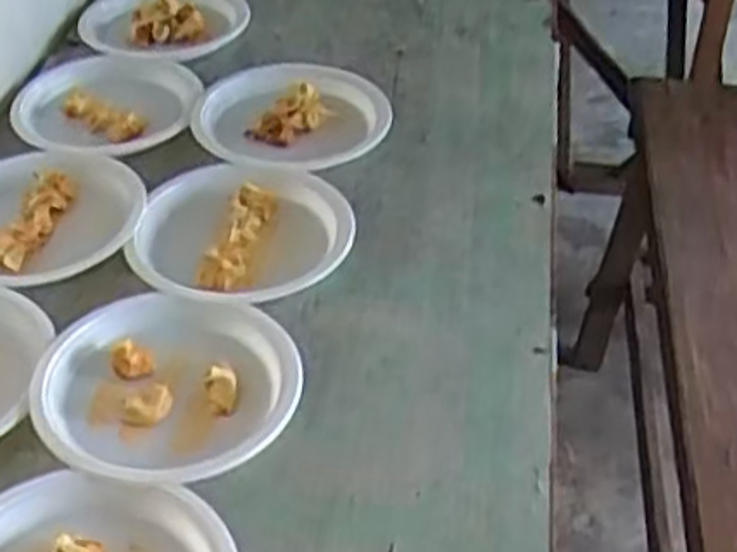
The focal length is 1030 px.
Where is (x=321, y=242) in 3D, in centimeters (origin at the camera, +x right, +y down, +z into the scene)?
(-4.4, -3.2, 97.2)

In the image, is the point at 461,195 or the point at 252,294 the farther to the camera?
the point at 461,195

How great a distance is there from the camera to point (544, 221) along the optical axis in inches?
38.68

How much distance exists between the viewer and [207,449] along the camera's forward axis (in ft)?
2.55

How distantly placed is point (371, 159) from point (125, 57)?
0.40m

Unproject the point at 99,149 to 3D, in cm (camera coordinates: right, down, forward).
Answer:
(-28.4, -13.4, 106.6)

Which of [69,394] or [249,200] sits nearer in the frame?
[69,394]

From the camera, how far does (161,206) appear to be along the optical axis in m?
0.97

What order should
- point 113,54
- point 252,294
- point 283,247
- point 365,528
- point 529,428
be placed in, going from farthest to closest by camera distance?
1. point 113,54
2. point 283,247
3. point 252,294
4. point 529,428
5. point 365,528

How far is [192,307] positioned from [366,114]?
37.3cm

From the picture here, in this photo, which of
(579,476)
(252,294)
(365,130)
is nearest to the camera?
(252,294)

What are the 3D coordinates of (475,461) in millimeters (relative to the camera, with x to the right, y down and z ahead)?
(76, 134, 754)

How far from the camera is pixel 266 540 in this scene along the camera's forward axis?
2.246 feet

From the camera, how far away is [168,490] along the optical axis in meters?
0.70

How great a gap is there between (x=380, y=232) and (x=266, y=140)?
0.20m

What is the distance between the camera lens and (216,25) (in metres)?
1.46

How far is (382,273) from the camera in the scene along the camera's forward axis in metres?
0.91

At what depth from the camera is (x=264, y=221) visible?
957mm

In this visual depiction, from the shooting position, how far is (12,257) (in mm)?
934

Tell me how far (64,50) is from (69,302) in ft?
1.75

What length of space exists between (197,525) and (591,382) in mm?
1395

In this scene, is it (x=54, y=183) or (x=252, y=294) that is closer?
(x=252, y=294)

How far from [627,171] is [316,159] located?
1316 mm
